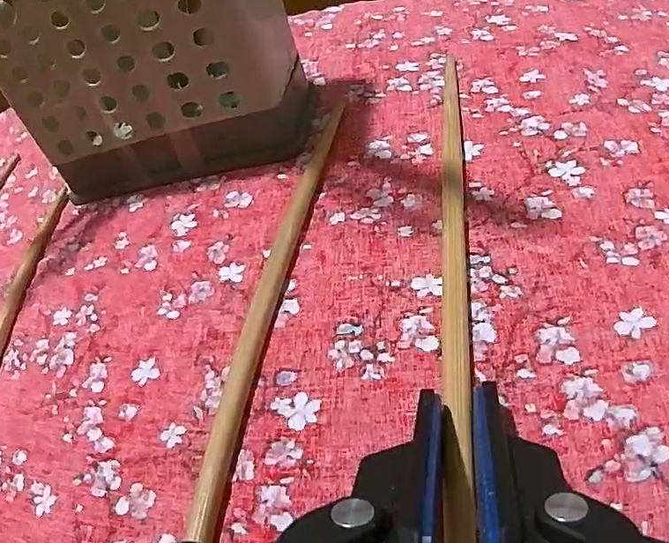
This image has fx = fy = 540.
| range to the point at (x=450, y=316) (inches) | 5.7 |
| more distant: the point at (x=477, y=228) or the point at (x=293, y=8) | point at (x=293, y=8) |
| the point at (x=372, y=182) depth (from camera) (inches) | 7.6 |
